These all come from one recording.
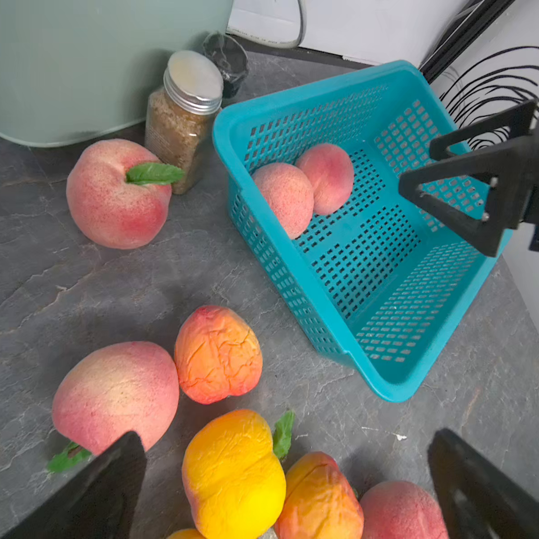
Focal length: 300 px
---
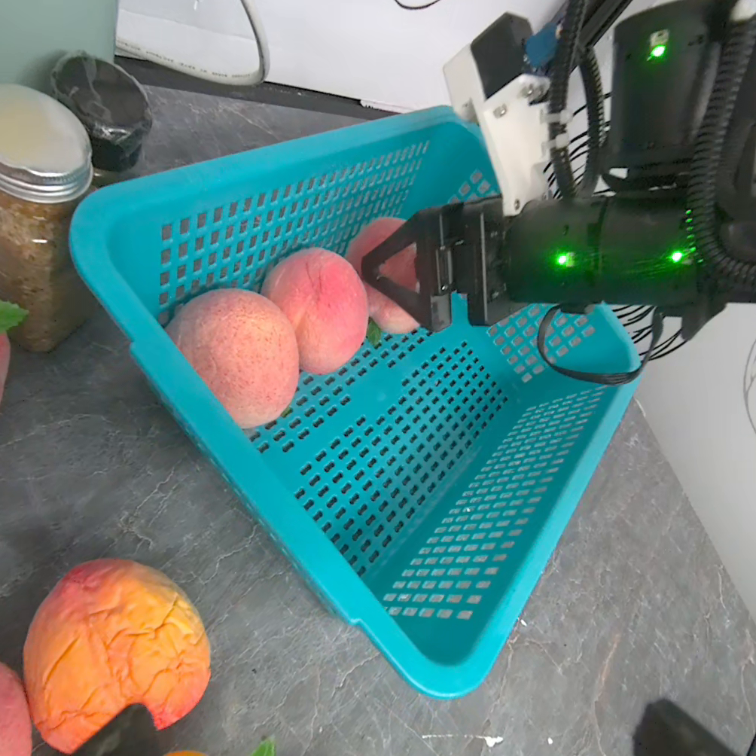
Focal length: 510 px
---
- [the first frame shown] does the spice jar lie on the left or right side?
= left
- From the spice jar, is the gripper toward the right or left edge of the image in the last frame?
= right
